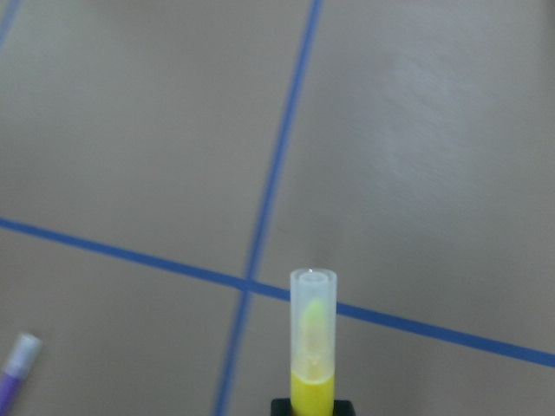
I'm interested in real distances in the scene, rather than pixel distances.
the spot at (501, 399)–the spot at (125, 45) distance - 0.52 m
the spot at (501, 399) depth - 0.32 m
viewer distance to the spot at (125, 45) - 0.46 m
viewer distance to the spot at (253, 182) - 0.39 m
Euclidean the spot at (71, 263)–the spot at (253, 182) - 0.20 m
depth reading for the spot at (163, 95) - 0.44 m
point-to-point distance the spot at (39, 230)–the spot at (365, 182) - 0.34 m
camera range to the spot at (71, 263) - 0.40 m
